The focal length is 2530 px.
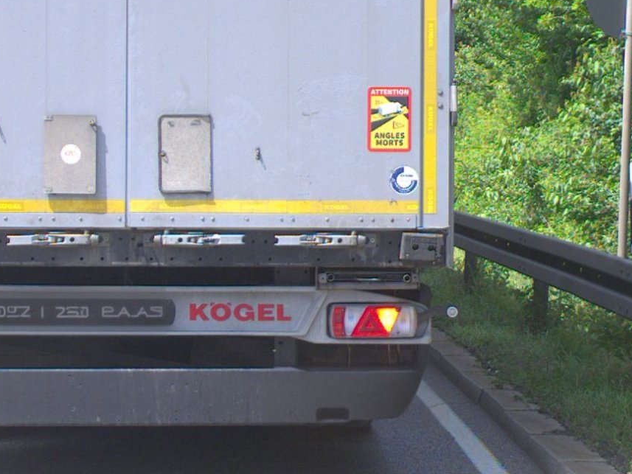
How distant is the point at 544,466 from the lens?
1158cm

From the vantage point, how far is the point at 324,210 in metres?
9.76

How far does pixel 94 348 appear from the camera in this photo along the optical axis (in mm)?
10860

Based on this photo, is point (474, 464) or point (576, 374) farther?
point (576, 374)

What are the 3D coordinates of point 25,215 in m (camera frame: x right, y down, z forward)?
(-1.12, -0.08, 9.74)

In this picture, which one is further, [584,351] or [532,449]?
[584,351]

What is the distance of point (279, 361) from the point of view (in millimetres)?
10820

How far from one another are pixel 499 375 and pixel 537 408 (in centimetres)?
168

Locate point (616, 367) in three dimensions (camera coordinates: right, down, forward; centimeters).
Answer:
(177, 76, 1488)

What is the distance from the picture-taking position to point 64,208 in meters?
9.76

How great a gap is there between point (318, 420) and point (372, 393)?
296mm

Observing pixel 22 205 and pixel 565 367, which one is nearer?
pixel 22 205

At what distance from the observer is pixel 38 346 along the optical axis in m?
10.3

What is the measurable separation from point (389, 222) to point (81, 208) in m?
1.19

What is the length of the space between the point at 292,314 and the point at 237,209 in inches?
22.3

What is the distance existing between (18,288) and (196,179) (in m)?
1.95

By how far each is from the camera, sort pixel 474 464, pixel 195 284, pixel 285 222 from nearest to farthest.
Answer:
1. pixel 285 222
2. pixel 474 464
3. pixel 195 284

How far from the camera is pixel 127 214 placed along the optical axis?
383 inches

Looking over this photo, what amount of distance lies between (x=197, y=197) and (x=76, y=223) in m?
0.52

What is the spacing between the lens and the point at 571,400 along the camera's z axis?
13.2 meters

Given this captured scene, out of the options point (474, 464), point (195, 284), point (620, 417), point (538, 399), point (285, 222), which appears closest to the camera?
point (285, 222)

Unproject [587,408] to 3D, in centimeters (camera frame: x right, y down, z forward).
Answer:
(136, 86, 1272)

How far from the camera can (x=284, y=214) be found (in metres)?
9.72
